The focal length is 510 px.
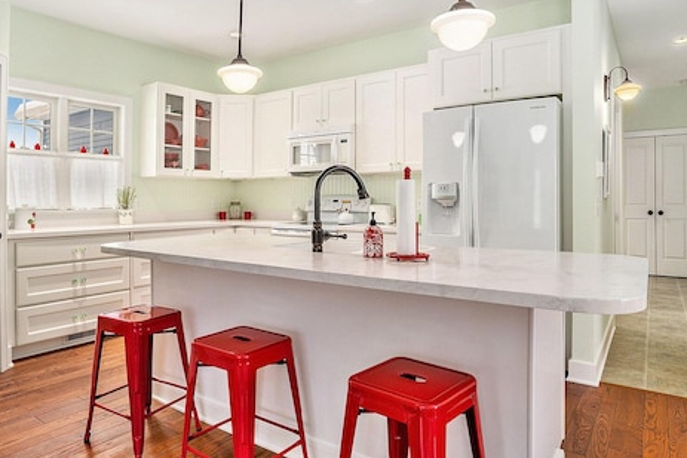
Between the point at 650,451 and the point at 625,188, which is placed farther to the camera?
the point at 625,188

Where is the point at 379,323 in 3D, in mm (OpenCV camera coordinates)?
(128, 351, 1946)

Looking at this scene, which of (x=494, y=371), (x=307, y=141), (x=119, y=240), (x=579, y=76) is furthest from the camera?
(x=307, y=141)

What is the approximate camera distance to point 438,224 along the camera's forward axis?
3.70m

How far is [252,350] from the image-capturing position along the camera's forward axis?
1850 millimetres

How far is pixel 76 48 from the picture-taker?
14.0 feet

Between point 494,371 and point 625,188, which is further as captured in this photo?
point 625,188

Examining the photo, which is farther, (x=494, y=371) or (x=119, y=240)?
(x=119, y=240)

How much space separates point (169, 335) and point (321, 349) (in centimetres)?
100

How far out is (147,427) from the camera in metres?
2.51

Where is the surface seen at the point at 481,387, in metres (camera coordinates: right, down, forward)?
(0.45, 0.52, 1.75)

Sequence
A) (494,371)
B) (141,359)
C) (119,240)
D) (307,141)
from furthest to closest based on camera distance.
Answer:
1. (307,141)
2. (119,240)
3. (141,359)
4. (494,371)

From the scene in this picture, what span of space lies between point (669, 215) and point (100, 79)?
7.57 meters

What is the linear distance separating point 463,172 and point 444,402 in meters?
2.34

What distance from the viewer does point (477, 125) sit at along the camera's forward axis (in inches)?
138

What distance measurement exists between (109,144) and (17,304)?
1815mm

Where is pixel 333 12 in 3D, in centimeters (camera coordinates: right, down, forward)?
(-9, -182, 420)

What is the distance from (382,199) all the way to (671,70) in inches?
167

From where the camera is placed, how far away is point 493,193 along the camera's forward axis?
3.47m

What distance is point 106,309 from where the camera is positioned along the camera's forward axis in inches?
156

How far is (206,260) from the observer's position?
1926mm

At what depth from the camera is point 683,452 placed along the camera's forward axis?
2491 millimetres

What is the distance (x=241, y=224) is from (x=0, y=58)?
2.70 m
